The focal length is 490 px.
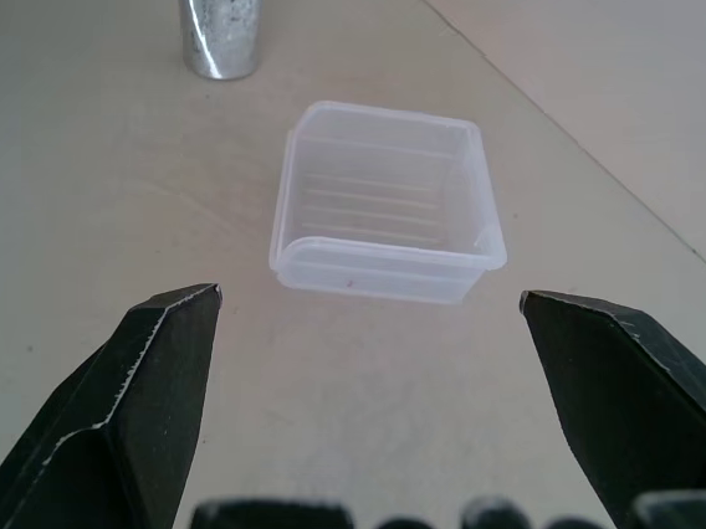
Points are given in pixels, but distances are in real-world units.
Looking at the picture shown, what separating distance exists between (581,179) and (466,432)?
0.213 m

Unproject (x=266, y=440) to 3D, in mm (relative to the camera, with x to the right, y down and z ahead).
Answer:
(-36, 74, 208)

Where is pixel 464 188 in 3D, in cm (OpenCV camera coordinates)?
(6.8, -4.6, 29.9)

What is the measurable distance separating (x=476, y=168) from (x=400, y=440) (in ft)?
0.508

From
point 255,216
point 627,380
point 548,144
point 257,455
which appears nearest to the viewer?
point 627,380

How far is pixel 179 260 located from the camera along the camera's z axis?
0.821 ft

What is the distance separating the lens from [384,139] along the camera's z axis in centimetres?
30.2

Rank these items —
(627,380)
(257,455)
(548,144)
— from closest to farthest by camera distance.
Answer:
(627,380), (257,455), (548,144)

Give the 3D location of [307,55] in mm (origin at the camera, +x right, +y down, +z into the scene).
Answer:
(-35, -163, 378)

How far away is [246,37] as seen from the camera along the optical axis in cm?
32.4

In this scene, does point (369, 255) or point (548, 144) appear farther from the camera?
point (548, 144)

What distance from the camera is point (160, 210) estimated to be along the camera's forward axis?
267 mm

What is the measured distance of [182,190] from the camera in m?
0.278

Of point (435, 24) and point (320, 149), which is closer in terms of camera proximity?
point (320, 149)

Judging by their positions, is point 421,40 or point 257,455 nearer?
point 257,455

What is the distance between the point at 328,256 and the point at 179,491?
0.167 meters

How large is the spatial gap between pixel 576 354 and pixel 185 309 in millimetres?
68

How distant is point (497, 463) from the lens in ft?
0.707

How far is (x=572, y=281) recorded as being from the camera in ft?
0.941

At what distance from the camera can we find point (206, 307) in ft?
0.315

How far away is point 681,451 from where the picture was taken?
6.4 centimetres

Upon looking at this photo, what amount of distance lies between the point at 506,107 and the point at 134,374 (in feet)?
1.240

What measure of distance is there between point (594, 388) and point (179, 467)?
6.8 centimetres
